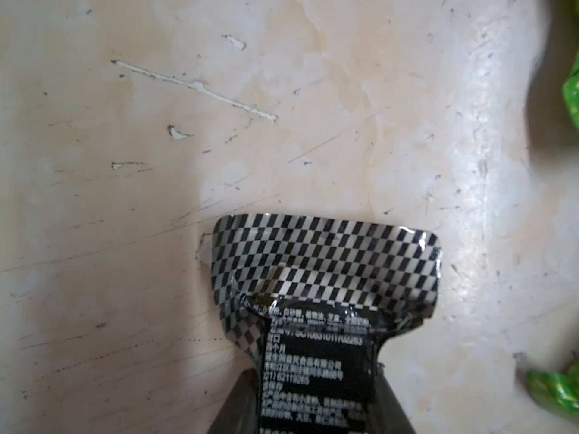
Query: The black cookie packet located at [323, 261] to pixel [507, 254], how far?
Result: I'd say 6.2 centimeters.
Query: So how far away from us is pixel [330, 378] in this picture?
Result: Roughly 7.8 centimeters from the viewpoint.
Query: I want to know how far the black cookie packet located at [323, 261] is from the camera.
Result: Estimated at 8.7 centimeters.
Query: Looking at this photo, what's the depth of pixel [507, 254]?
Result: Around 9.1 centimeters.
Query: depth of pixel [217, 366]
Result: 10.1 centimeters.
